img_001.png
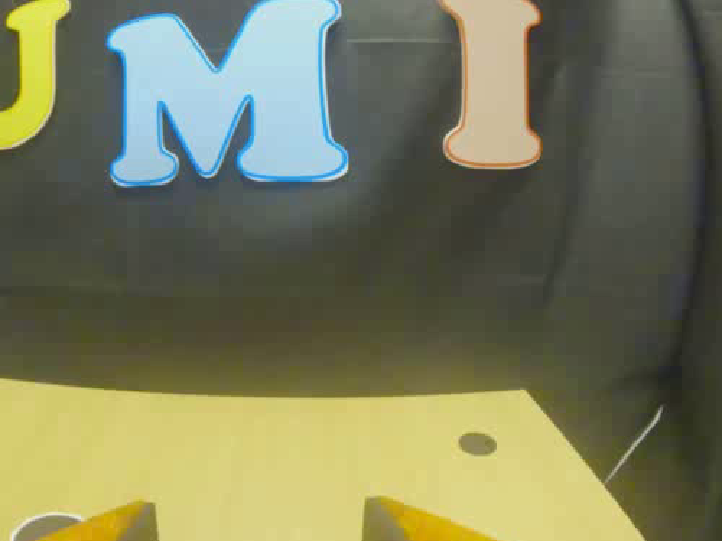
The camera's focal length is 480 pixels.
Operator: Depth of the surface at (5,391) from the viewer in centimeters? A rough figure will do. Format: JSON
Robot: {"value_cm": 59}
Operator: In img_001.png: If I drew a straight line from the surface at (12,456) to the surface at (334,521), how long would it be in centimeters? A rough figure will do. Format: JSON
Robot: {"value_cm": 43}
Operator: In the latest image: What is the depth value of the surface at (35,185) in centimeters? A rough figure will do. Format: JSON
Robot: {"value_cm": 58}
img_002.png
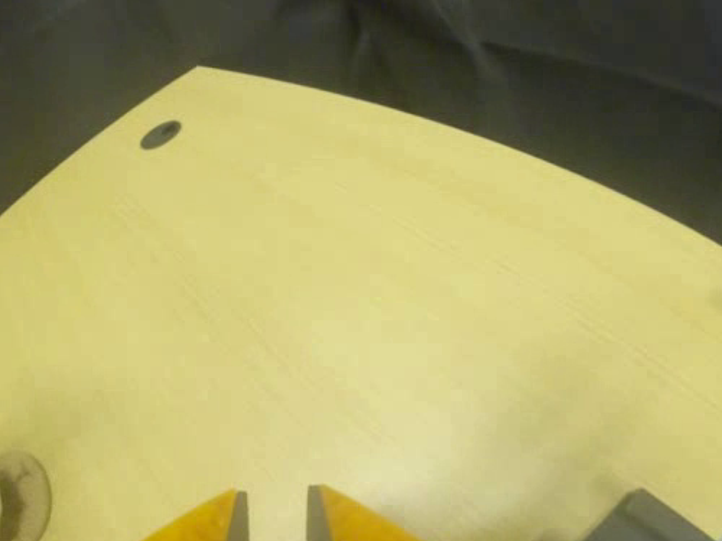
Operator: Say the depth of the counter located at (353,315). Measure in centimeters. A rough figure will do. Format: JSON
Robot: {"value_cm": 27}
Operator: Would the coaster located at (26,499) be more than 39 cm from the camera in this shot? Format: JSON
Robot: {"value": false}
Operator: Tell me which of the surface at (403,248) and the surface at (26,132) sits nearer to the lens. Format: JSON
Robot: {"value": "surface at (403,248)"}
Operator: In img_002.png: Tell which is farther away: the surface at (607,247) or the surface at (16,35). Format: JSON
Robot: {"value": "surface at (16,35)"}
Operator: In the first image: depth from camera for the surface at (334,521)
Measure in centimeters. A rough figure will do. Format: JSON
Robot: {"value_cm": 43}
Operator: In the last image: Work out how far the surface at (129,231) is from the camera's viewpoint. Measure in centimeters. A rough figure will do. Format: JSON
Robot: {"value_cm": 38}
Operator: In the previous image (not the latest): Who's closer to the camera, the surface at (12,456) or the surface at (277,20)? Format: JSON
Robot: {"value": "surface at (12,456)"}
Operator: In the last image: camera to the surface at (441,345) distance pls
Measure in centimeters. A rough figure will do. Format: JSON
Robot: {"value_cm": 24}
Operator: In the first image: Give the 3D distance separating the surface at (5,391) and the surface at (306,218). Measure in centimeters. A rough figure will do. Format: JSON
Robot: {"value_cm": 62}
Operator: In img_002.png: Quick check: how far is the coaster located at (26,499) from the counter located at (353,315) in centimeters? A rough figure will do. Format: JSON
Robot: {"value_cm": 27}
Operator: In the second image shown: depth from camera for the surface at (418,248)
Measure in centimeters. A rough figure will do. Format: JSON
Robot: {"value_cm": 29}
